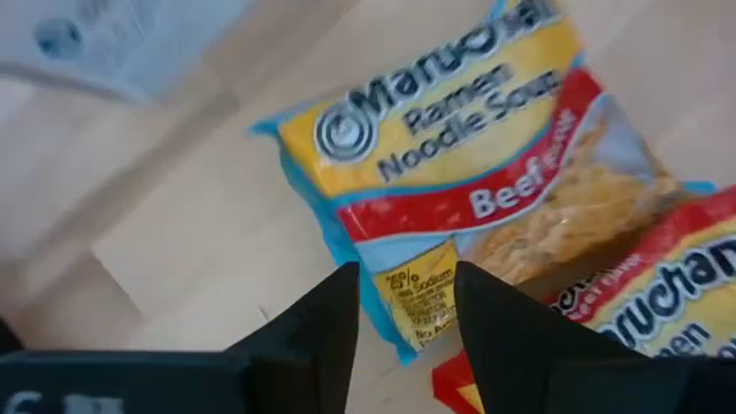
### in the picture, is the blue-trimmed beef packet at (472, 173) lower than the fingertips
No.

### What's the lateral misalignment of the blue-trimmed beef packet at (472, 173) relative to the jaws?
That's 2.6 cm to the right.

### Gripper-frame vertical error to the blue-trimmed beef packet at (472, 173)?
2.2 cm up relative to the gripper axis.

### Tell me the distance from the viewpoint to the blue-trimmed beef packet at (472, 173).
Roughly 13.6 cm.

